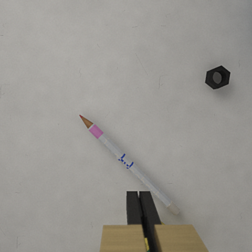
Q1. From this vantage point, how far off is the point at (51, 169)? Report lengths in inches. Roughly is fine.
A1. 9 in

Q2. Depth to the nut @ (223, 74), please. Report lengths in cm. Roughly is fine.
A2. 22 cm

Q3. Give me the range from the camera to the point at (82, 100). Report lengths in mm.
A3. 220 mm

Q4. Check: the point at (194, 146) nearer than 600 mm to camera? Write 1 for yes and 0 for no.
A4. 1

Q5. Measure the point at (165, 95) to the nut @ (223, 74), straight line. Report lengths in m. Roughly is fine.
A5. 0.06 m

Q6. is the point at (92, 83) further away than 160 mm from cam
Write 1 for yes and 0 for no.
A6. 1

